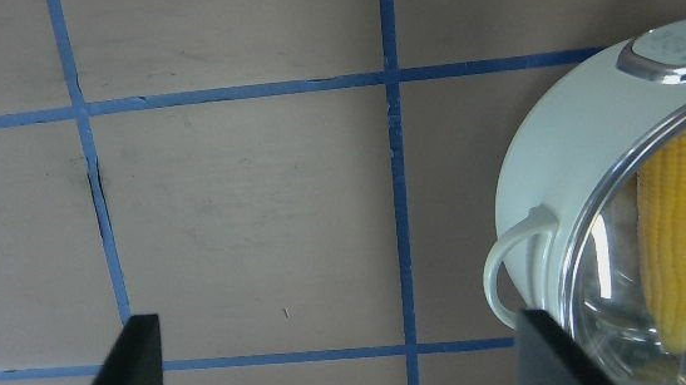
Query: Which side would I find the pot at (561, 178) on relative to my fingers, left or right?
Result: right
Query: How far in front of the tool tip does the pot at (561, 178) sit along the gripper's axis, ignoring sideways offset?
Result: about 0.169 metres
